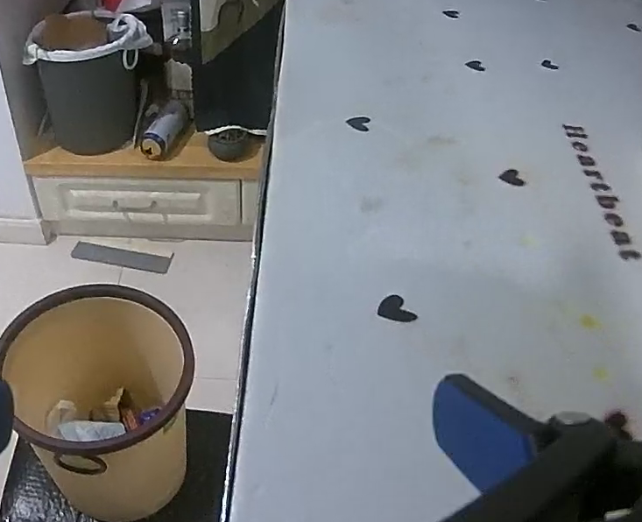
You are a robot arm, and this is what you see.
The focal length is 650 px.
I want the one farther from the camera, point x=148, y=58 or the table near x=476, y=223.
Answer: Point x=148, y=58
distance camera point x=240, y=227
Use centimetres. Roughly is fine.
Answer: 155 cm
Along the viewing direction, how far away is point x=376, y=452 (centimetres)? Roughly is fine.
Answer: 42 cm
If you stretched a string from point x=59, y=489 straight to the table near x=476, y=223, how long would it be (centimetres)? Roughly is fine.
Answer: 64 cm
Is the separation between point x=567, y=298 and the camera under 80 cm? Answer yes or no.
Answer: Yes
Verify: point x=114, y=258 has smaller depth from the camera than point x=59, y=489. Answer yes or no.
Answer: No
